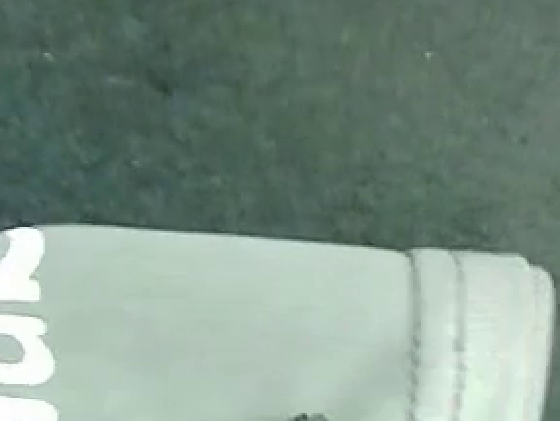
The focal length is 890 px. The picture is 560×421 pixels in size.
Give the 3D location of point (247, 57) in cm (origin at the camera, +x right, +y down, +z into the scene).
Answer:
(-0.6, -2.7, 16.2)

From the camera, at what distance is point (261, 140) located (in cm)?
16.1

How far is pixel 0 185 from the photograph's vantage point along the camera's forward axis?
0.167m

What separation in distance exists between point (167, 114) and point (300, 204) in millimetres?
29

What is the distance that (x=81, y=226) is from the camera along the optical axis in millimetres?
165

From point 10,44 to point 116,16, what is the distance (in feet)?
0.064

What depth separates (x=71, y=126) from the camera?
166mm

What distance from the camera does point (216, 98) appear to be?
0.163 m

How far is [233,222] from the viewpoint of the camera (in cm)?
16.1

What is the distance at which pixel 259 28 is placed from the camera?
6.38 inches

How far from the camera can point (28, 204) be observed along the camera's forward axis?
0.544 feet

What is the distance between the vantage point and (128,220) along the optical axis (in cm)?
16.3

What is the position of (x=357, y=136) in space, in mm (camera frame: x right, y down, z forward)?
(14, -13, 159)

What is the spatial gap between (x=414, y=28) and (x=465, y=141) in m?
0.022

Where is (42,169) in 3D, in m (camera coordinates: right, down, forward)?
(-0.042, -0.007, 0.166)

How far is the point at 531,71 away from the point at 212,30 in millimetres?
57

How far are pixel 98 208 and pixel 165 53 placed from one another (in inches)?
1.18
